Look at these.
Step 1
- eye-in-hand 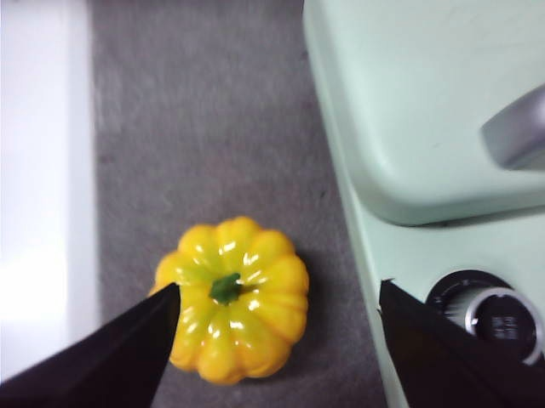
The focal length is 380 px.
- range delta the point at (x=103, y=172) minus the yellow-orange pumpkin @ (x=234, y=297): 0.070 m
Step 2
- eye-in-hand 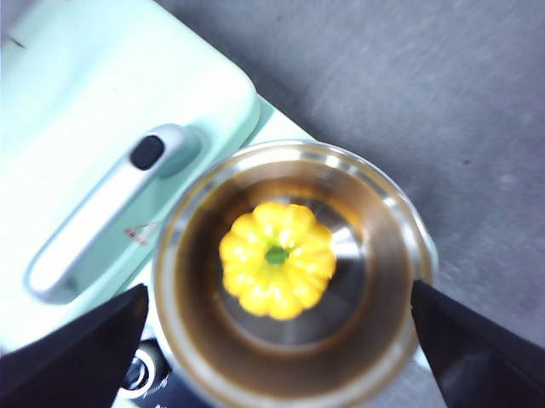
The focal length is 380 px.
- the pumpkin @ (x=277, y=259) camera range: 0.242 m
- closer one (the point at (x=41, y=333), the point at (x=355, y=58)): the point at (x=41, y=333)
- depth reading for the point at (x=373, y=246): 0.254 m
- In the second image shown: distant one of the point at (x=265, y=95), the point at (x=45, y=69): the point at (x=265, y=95)
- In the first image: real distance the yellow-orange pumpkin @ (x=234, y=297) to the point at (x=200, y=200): 0.085 m
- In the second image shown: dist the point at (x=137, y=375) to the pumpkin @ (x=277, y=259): 0.130 m
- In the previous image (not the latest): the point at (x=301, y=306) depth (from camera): 0.183 m
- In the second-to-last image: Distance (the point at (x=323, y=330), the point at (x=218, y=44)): 0.211 m
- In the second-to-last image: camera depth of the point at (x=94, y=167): 0.250 m
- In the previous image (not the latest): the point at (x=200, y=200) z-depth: 0.245 m
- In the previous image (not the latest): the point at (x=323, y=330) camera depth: 0.223 m
